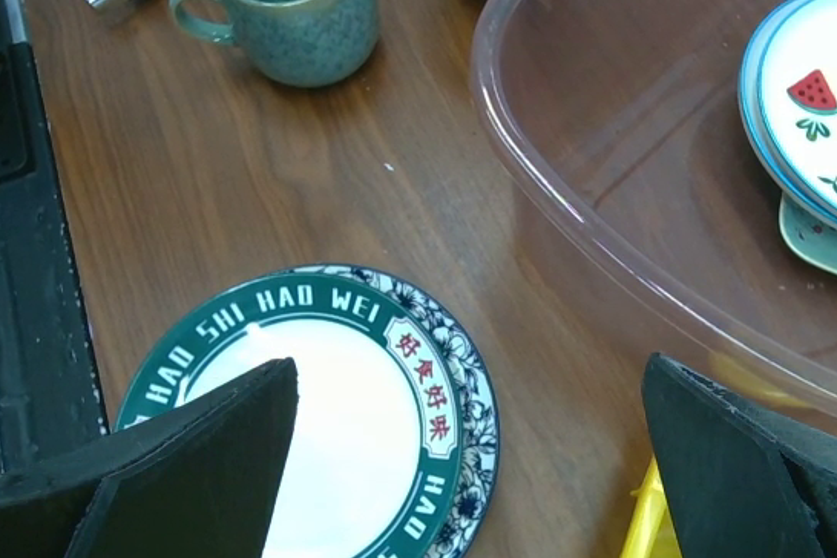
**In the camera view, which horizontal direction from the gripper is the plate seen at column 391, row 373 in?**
left

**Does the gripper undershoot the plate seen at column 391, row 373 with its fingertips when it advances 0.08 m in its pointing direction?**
Yes

